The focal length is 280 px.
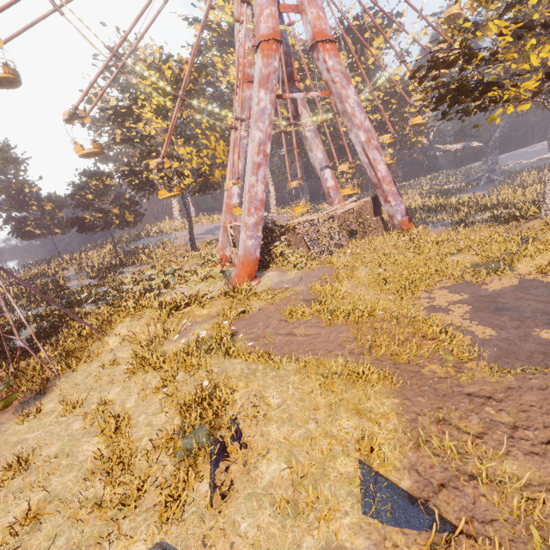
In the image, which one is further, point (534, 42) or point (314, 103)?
point (314, 103)

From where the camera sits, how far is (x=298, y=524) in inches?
169

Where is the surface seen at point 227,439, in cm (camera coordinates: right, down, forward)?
(-109, 375, 627)

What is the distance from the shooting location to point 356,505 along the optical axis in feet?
14.6

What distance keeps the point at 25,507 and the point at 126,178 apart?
3045 cm

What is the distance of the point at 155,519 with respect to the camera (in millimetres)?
5125

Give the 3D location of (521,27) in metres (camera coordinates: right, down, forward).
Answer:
(10.60, -10.64, 11.84)

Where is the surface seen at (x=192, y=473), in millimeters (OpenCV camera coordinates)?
(-1772, 4250, 5875)

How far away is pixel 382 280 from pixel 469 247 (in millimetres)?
5973

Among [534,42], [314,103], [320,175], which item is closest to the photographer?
[534,42]

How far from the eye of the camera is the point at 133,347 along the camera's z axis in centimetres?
1272

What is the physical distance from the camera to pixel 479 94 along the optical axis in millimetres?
12984

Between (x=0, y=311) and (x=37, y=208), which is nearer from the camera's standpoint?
(x=0, y=311)

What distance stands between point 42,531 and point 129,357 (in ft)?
22.4

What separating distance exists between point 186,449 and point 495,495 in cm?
572

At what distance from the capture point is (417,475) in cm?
476

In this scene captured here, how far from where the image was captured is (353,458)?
5238mm

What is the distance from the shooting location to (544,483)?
14.1ft

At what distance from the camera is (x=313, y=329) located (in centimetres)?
1076

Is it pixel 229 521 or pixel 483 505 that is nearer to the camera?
pixel 483 505

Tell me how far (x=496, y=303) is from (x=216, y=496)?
11.9m

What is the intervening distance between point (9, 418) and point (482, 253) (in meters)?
22.4

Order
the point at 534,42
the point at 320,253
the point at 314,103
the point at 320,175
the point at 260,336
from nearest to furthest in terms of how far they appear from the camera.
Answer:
1. the point at 260,336
2. the point at 534,42
3. the point at 320,253
4. the point at 320,175
5. the point at 314,103
